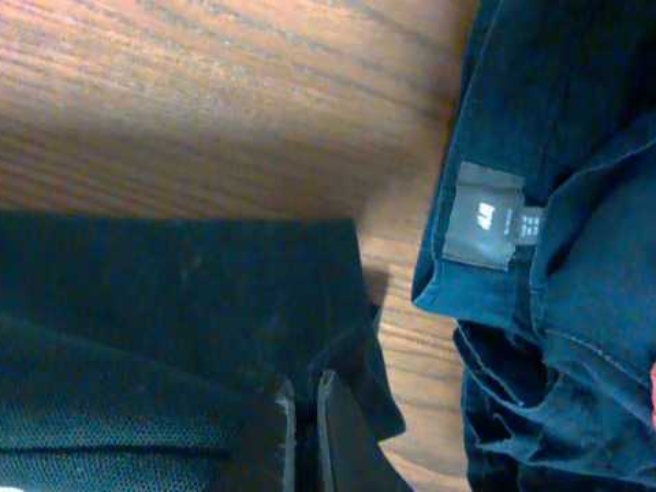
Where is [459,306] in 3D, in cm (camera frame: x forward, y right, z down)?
(19.3, 5.6, 2.6)

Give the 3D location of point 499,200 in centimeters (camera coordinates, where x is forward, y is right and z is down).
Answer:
(18.7, 7.0, -1.9)

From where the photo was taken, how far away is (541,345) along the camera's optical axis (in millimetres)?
178

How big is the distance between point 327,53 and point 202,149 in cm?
7.6

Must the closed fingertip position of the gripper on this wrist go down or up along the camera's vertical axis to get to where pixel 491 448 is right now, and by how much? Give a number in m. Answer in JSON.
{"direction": "down", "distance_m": 0.061}

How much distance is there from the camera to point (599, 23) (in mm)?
176

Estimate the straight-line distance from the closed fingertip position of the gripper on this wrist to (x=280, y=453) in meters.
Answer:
0.028

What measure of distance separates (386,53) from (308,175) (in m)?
0.069

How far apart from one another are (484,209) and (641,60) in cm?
7.9

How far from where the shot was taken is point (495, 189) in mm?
187

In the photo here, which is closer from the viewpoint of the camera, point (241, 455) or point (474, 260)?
point (241, 455)

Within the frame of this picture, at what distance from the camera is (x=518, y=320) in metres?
0.189

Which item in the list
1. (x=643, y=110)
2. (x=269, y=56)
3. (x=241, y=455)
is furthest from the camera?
(x=269, y=56)

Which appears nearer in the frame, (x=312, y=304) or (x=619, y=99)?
(x=619, y=99)

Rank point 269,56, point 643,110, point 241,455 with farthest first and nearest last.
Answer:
1. point 269,56
2. point 643,110
3. point 241,455

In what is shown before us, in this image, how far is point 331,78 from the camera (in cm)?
21.4

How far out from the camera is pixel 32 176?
213mm

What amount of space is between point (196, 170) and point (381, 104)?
9.7cm

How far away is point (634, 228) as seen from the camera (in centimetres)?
16.4

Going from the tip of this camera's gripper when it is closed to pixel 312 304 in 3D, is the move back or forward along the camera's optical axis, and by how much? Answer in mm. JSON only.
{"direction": "forward", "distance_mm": 123}

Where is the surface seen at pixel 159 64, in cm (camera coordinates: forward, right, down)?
(20.8, -8.1, -8.7)

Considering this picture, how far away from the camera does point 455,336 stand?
211 mm

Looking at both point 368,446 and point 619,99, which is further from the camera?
point 619,99

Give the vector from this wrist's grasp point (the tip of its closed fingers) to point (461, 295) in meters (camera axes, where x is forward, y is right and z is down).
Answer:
(0.096, 0.062, -0.013)

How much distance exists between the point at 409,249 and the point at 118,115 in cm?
16.0

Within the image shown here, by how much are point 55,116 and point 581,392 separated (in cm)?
26.3

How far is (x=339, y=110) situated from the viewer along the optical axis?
0.711 feet
